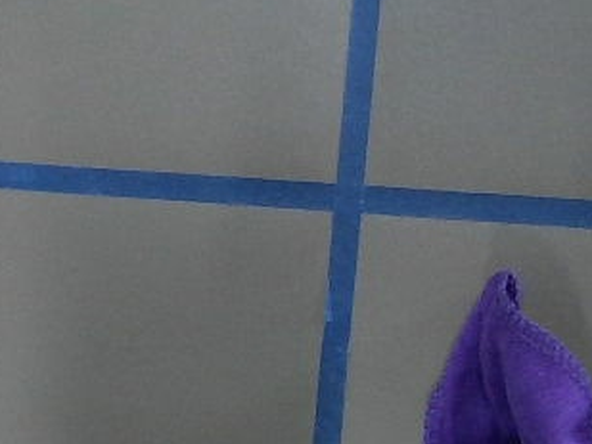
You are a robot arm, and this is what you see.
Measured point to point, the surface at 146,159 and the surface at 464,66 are 4.7 inches apart.
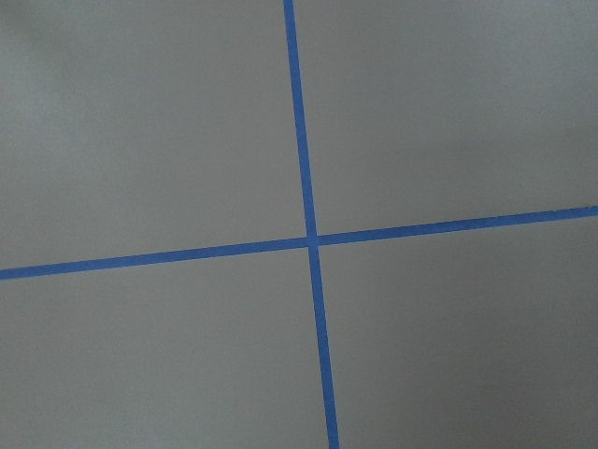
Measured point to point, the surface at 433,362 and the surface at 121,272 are 12.3 inches apart.
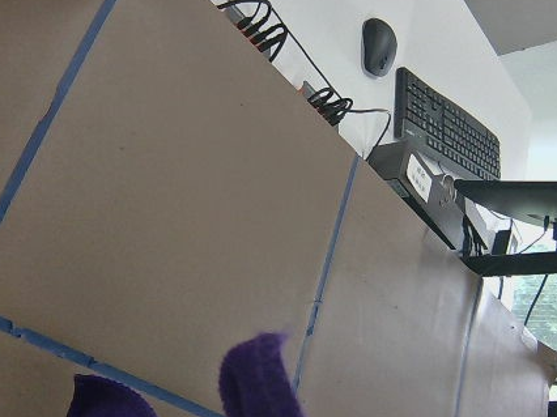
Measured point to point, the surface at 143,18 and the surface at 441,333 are 26.9 inches apart.
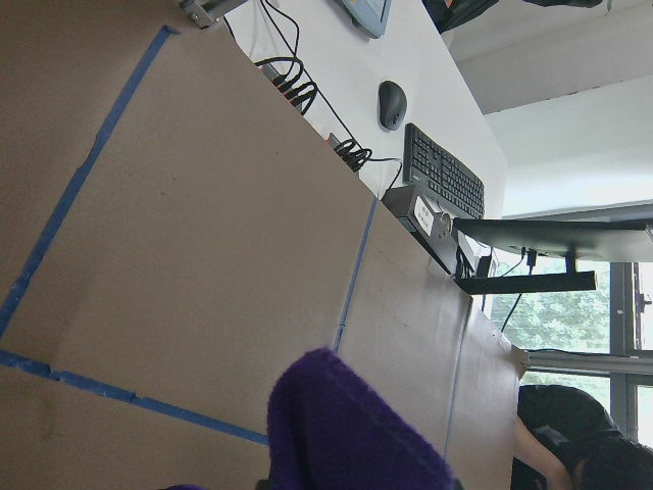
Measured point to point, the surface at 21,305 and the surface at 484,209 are 51.7 inches apart.
